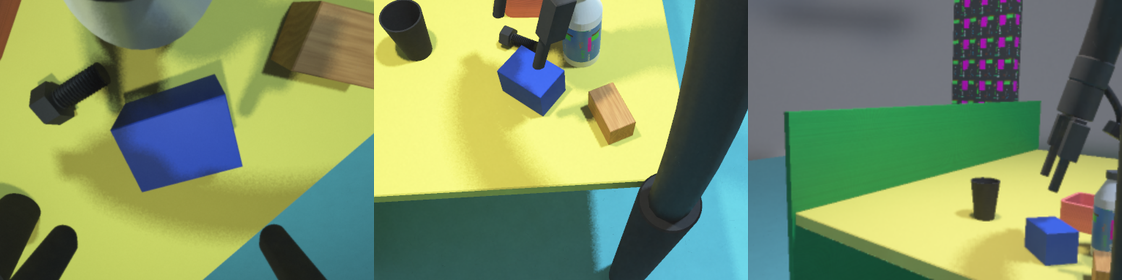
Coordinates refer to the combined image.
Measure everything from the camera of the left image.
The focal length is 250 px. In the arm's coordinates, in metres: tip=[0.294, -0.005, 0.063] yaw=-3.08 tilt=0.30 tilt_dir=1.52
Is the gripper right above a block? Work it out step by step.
Block: pixel (342, 45)
Where the gripper would land: (172, 159)
Gap right in the image ≈ 0.108 m
Gap up in the image ≈ 0.079 m
Image right, in the arm's axes = (cos(yaw), sin(yaw)) = (cos(-3.08), sin(-3.08)) = (-0.998, -0.062)
Image up, in the arm's axes = (-sin(yaw), cos(yaw)) = (0.062, -0.998)
Move = gap right × image right + gap up × image up = 0.108 × (-0.998, -0.062) + 0.079 × (0.062, -0.998) = (-0.103, -0.086) m
Target = tip + move = (0.294, -0.005) + (-0.103, -0.086) = (0.191, -0.091) m
Distance to move = √((-0.103)² + (-0.086)²) = 0.134 m
Lined up (within 0.02 m)? 0.134 ≥ 0.02, so no
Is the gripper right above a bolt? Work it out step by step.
Bolt: pixel (66, 95)
Where the gripper would land: (172, 159)
Gap right in the image ≈ -0.086 m
Gap up in the image ≈ 0.038 m
Image right, in the arm's axes = (cos(yaw), sin(yaw)) = (cos(-3.08), sin(-3.08)) = (-0.998, -0.062)
Image up, in the arm's axes = (-sin(yaw), cos(yaw)) = (0.062, -0.998)
Move = gap right × image right + gap up × image up = -0.086 × (-0.998, -0.062) + 0.038 × (0.062, -0.998) = (0.088, -0.033) m
Target = tip + move = (0.294, -0.005) + (0.088, -0.033) = (0.382, -0.038) m
Distance to move = √(0.088² + (-0.033)²) = 0.094 m
Lined up (within 0.02 m)? 0.094 ≥ 0.02, so no
